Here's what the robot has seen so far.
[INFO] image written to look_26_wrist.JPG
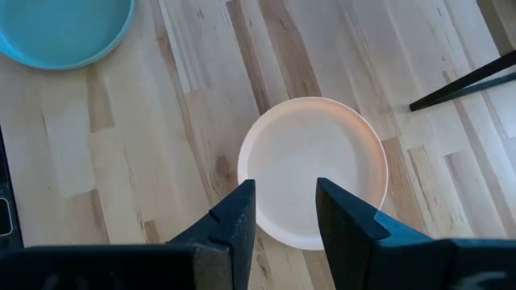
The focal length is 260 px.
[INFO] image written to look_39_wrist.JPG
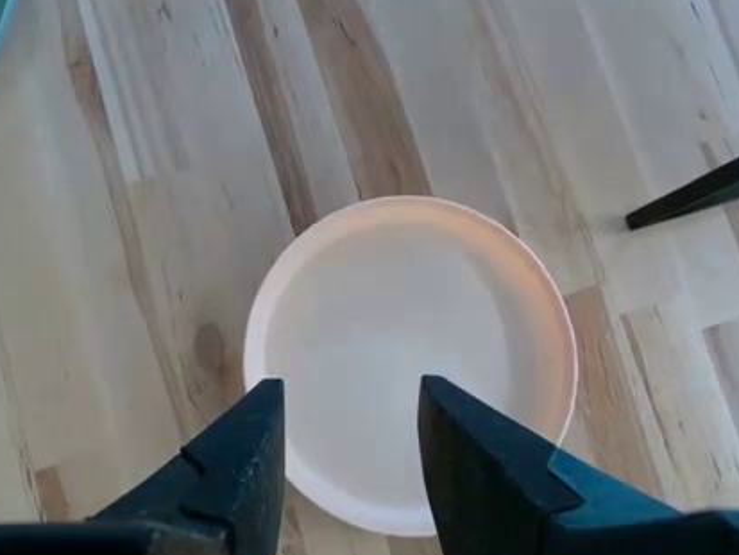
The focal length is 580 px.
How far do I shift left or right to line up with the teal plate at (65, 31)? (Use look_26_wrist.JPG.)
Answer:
left by 272mm
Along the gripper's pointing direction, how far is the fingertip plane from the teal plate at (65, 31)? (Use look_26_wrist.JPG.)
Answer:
277mm
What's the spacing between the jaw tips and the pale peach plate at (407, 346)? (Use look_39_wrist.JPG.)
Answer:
237mm
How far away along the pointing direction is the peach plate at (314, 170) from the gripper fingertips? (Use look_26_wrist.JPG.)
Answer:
211mm
